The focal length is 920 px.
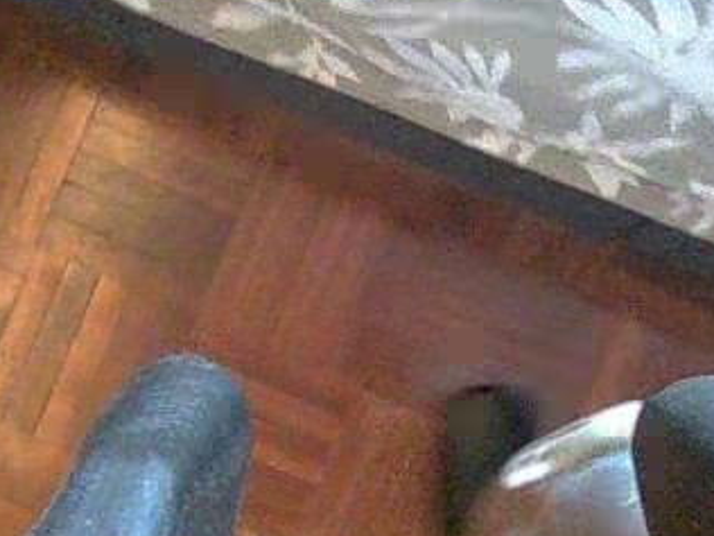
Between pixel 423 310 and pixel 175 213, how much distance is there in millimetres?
200

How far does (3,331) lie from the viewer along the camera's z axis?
0.699m

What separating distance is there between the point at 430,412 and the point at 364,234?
0.141 m

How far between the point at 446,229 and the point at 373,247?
0.055 m

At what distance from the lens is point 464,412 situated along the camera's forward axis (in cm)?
66.1

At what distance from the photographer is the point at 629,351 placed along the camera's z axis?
661 mm

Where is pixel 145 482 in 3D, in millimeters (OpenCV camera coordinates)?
(-16, 17, 70)

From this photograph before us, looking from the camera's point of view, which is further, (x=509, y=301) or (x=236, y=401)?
(x=509, y=301)

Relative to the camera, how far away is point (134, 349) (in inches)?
27.19

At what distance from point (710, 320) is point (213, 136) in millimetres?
390

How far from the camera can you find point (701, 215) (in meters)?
0.429

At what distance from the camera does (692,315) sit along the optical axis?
0.658 meters

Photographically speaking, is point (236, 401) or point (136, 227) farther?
point (136, 227)

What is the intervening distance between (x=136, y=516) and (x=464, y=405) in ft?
1.999

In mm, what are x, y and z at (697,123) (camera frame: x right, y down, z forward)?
(131, -55, 354)

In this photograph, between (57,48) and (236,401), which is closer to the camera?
(236,401)

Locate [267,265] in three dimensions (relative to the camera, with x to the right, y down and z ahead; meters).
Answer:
(-0.066, -0.001, 0.688)

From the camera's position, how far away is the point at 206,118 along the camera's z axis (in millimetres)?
697

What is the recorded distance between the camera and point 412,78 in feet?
1.388

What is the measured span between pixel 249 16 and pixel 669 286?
37.6 centimetres

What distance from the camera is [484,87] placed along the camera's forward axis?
39.9cm
